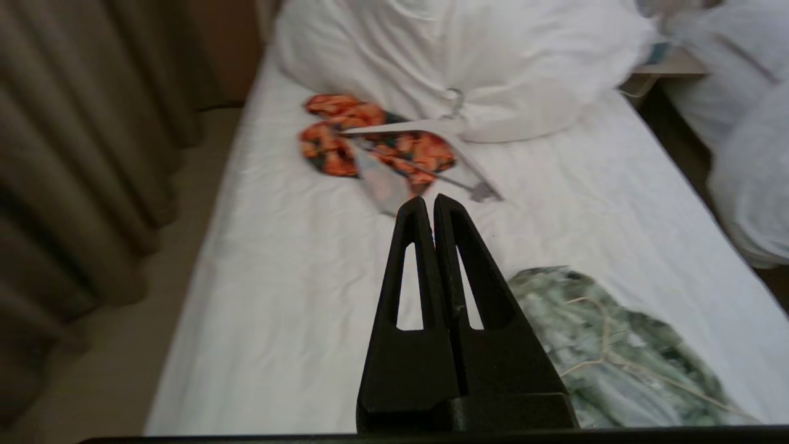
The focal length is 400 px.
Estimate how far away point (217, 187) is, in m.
1.83
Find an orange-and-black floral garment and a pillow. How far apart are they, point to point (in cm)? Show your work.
Orange-and-black floral garment: at (346, 113), depth: about 108.5 cm
Pillow: at (532, 54), depth: about 97.0 cm
Difference in the image plane: about 48.4 cm
Depth difference = 108.5 - 97.0 = 11.5 cm
Distance = sqrt(difference in the image plane^2 + depth difference^2) = sqrt(48.4^2 + 11.5^2) = 49.7 cm
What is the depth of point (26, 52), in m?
0.96
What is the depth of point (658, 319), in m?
0.68
